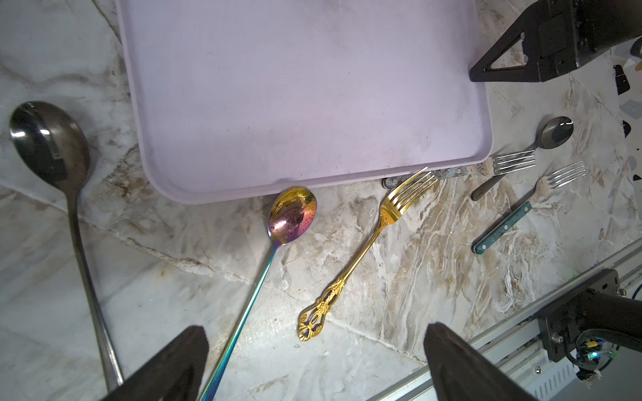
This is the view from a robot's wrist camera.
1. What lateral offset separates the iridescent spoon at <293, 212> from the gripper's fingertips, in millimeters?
Left: 21 millimeters
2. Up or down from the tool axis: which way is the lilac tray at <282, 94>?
Up
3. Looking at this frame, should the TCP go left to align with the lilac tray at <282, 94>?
Yes
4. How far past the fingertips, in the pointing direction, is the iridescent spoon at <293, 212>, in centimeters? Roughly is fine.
10 centimeters
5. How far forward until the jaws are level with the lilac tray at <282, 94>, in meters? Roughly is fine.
0.17 meters
